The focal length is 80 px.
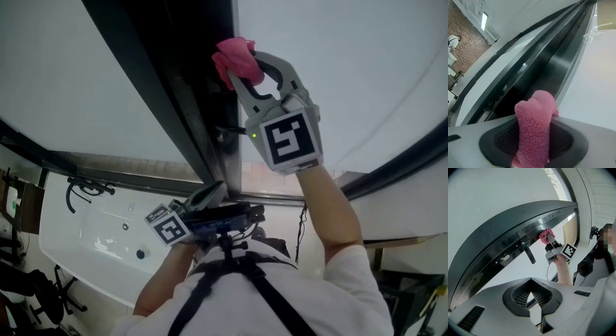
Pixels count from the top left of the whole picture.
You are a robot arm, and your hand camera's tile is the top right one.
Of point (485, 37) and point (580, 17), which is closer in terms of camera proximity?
point (580, 17)

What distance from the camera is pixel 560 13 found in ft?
2.956

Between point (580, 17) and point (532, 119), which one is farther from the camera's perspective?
point (580, 17)

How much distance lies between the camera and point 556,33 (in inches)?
8.19

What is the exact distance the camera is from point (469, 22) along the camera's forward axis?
2303 millimetres

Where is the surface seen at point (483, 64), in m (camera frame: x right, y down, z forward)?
(-1.529, -0.578, 2.220)

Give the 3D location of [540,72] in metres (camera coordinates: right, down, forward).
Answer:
(0.022, -0.028, 0.190)

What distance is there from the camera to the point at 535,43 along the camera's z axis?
0.221 meters

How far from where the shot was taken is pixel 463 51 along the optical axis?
2.587 meters

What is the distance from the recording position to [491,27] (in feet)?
8.276

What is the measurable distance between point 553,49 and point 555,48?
0.010 metres

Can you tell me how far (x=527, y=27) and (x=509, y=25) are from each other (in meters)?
0.710

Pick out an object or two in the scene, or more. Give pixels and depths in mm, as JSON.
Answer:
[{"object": "pink cloth", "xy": [535, 126], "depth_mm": 79}]

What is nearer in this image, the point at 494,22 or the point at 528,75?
the point at 528,75

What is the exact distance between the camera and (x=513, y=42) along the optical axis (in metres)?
1.793

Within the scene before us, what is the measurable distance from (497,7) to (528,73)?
8.639 feet

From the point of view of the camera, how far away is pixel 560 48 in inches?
8.22

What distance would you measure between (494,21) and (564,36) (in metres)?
3.104
